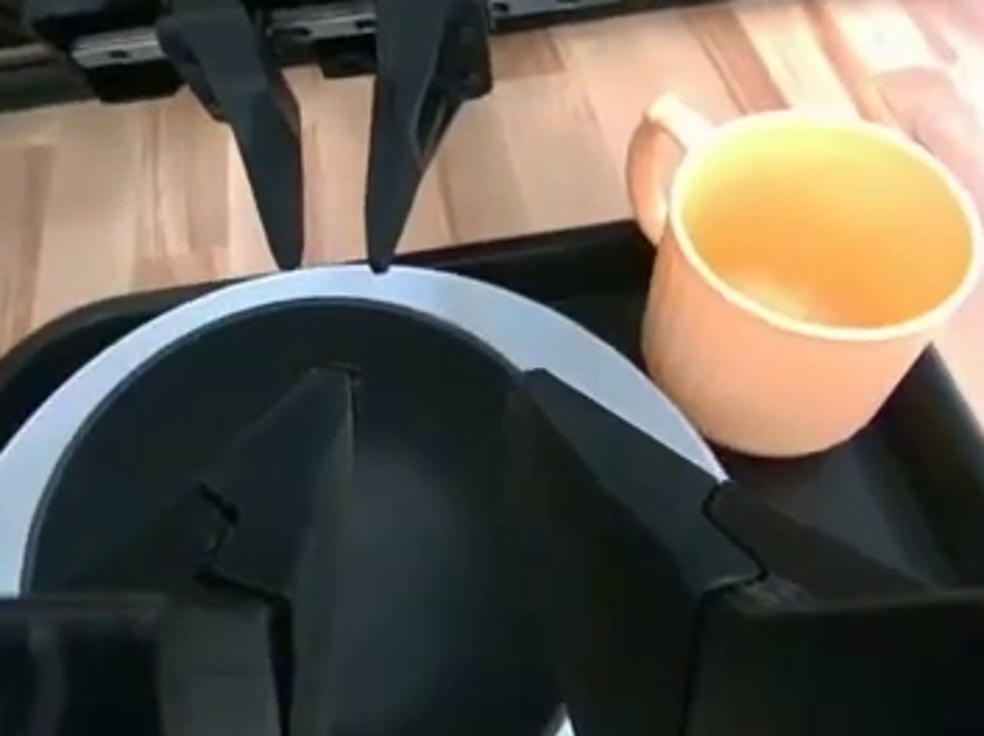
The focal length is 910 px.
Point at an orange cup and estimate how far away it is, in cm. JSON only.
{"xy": [809, 221], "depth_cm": 31.4}
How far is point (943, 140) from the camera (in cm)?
40.2
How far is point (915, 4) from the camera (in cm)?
45.7
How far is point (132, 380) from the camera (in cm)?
27.6
